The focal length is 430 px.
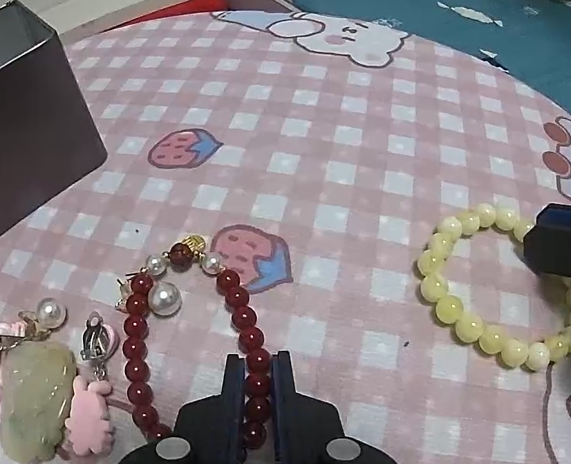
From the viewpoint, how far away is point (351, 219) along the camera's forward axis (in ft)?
0.531

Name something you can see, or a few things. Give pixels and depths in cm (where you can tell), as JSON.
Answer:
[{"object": "pale yellow bead bracelet", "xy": [440, 281]}, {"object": "dark red bead bracelet", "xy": [135, 350]}, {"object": "pink checked tablecloth", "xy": [329, 157], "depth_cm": 18.2}, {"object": "jade pendant", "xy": [36, 406], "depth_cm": 11.1}]

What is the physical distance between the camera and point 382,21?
2.767 feet

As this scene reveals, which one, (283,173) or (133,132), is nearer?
(283,173)

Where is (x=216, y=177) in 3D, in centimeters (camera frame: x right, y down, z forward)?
(-2.9, -2.3, 17.7)

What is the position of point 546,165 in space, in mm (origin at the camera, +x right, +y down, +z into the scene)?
(128, -34, 180)

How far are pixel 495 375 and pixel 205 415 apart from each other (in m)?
0.094

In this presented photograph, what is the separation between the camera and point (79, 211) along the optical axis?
0.555 ft

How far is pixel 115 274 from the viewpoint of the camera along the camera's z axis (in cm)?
15.0

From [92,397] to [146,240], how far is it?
65 mm

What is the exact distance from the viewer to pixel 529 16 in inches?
36.98

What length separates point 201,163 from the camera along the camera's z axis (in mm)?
182

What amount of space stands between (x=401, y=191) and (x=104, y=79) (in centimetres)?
18.2

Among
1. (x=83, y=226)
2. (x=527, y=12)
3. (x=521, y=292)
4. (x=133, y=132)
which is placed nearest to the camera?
(x=521, y=292)

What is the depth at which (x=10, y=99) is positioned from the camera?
13.2cm

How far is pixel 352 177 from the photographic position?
175 millimetres

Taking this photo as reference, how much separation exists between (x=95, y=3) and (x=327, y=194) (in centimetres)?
128.5

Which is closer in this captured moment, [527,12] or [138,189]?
[138,189]
